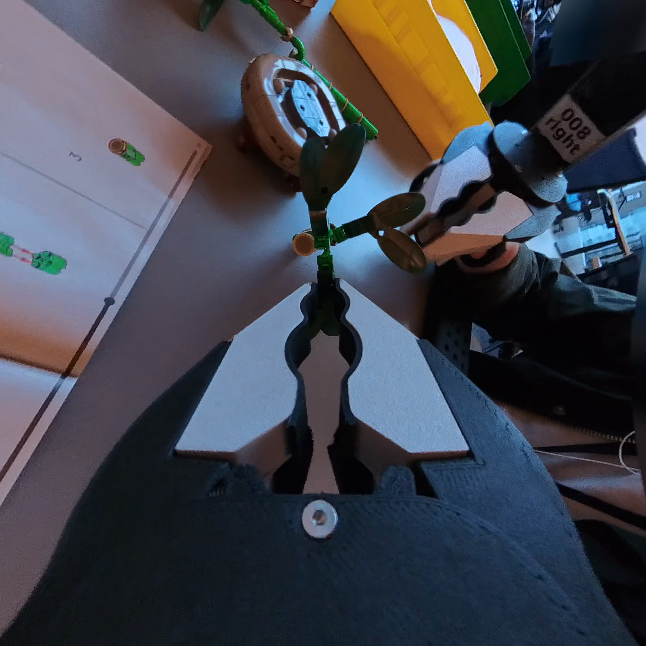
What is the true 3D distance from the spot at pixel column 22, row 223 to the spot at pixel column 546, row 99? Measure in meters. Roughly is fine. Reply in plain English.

Straight-line distance, the spot at pixel column 22, row 223 to the spot at pixel column 546, row 99: 1.19 m.

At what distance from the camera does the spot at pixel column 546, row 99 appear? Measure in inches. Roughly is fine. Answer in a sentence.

In this image, the depth of the spot at pixel column 546, row 99 is roughly 32 in.

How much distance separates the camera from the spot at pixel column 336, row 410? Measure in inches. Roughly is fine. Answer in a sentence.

The estimated depth of the spot at pixel column 336, row 410 from the camera is 11 in.

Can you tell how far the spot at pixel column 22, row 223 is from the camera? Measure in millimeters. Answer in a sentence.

In camera coordinates, the spot at pixel column 22, row 223 has a depth of 152 mm.

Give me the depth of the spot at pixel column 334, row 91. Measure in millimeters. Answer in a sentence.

The depth of the spot at pixel column 334, row 91 is 336 mm.

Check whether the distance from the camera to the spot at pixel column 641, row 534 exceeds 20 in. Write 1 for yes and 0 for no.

0

